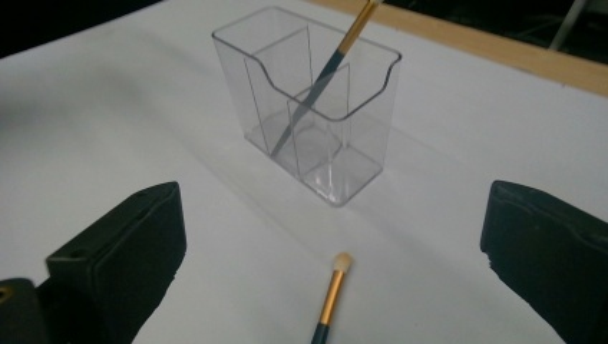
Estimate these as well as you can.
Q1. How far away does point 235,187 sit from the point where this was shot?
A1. Around 26.2 centimetres.

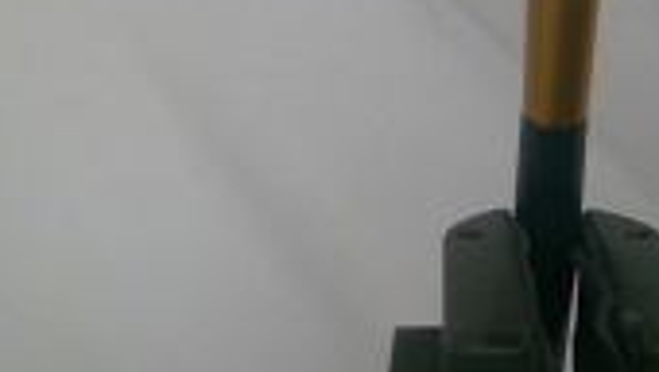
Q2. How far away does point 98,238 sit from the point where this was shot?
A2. Around 19.9 centimetres.

